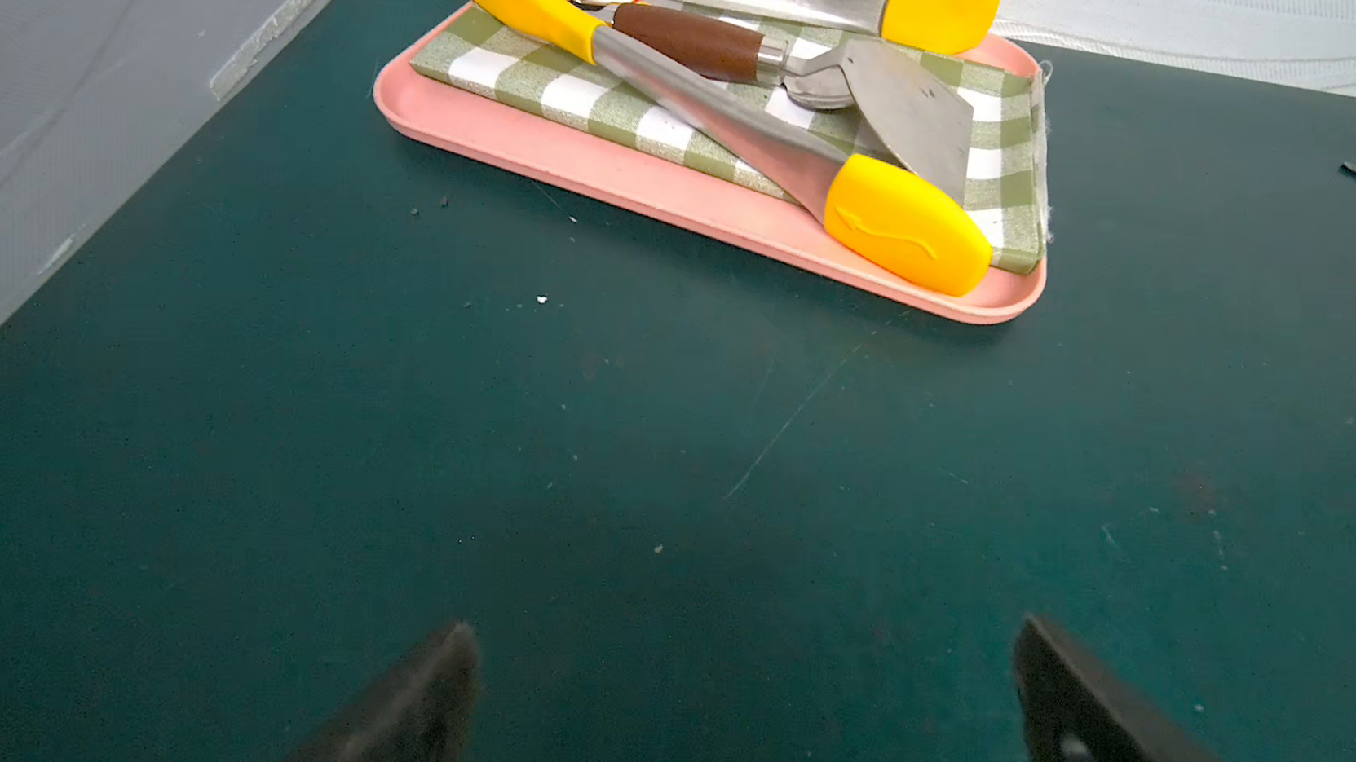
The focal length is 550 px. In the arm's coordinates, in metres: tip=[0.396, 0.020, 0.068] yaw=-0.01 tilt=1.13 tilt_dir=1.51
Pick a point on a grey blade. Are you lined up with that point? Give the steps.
Grey blade: pixel (919, 115)
Where the gripper would land if lowered vertically: (724, 704)
Gap right in the image ≈ 0.086 m
Gap up in the image ≈ 0.224 m
Image right, in the arm's axes = (cos(yaw), sin(yaw)) = (cos(-0.01), sin(-0.01)) = (1.000, -0.010)
Image up, in the arm's axes = (-sin(yaw), cos(yaw)) = (0.010, 1.000)
Move = gap right × image right + gap up × image up = 0.086 × (1.000, -0.010) + 0.224 × (0.010, 1.000) = (0.088, 0.223) m
New position = tip + move = (0.396, 0.020) + (0.088, 0.223) = (0.484, 0.243) m
Distance to move = √(0.088² + 0.223²) = 0.240 m
Lined up (within 0.02 m)? 0.240 ≥ 0.02, so no
